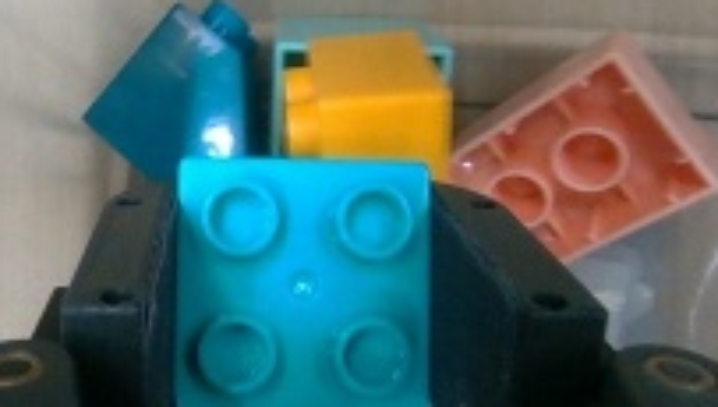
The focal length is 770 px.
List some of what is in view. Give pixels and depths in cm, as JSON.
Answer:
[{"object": "turquoise brick", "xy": [305, 295], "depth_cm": 10.0}]

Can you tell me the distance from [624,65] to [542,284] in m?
0.078

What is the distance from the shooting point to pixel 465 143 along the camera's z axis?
163 millimetres

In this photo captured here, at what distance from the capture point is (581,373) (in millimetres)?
79

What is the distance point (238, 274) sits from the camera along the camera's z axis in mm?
100

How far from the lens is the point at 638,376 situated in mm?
75

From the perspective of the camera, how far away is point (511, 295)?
8.0cm

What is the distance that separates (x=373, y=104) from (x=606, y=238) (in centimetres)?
6.7

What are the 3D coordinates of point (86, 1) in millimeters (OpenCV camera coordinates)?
(-63, -47, 170)

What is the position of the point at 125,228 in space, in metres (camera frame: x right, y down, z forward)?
(-0.028, 0.003, 0.089)

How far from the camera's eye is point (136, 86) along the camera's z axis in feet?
0.451

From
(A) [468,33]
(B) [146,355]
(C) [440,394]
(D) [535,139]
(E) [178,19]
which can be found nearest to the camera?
(B) [146,355]

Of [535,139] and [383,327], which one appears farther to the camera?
[535,139]

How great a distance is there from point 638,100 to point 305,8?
7.2 cm

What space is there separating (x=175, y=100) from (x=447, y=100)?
5.1cm

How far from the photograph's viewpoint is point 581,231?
162 mm

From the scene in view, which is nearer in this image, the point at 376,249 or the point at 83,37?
the point at 376,249

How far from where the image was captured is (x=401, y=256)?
4.03 inches
